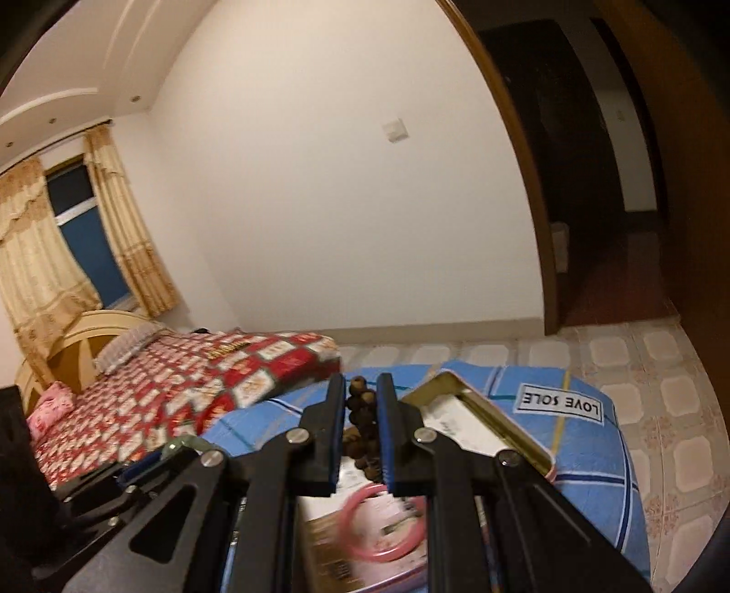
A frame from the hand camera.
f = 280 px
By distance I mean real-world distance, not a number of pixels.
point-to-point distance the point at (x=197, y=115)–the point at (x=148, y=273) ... 1.27 m.
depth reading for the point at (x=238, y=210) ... 1.68 m.
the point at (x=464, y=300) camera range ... 1.27 m.
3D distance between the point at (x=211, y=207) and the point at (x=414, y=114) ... 1.58 m.
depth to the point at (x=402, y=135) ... 1.00 m.
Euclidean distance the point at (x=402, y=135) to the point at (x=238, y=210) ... 1.20 m.
